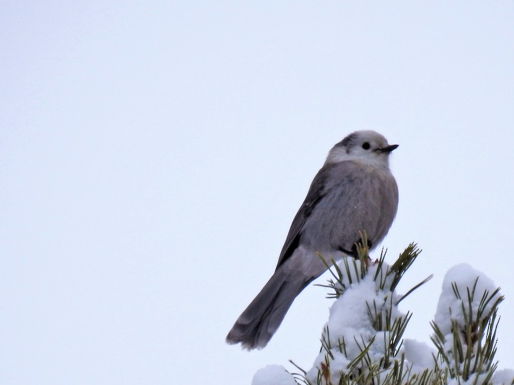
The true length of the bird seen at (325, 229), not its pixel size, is 27.0 cm.
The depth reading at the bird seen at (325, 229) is 108.1 cm.
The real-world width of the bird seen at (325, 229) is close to 7.4 cm.
